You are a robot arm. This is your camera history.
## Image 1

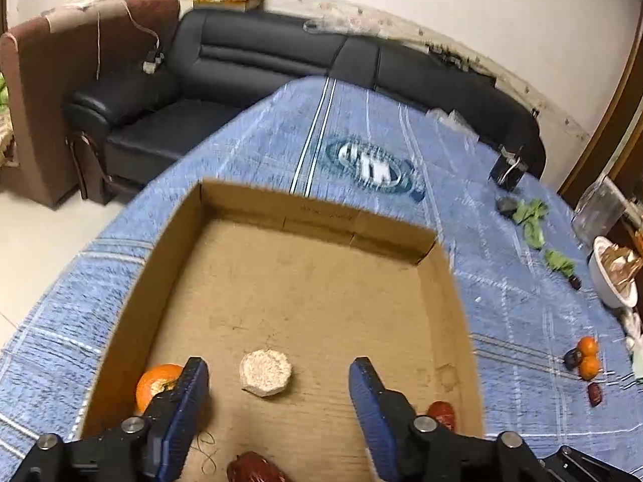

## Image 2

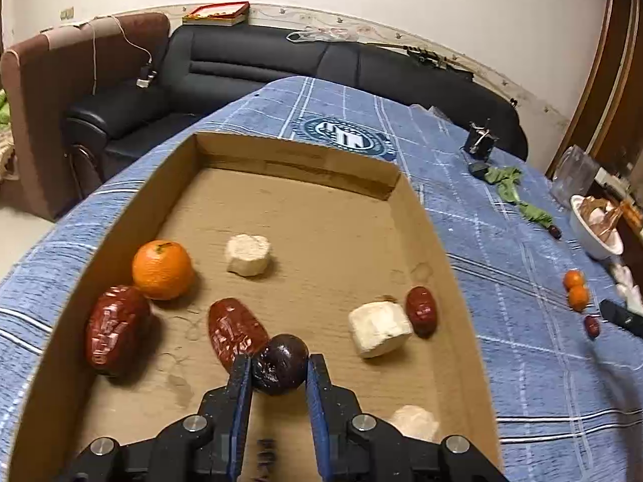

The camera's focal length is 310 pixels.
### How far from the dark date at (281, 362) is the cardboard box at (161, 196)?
Estimated: 16.1 cm.

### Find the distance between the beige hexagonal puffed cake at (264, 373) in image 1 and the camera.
It's about 15.8 cm away.

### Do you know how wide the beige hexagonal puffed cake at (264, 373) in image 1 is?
Approximately 2.9 cm.

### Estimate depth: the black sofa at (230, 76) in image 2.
Somewhere near 119.0 cm.

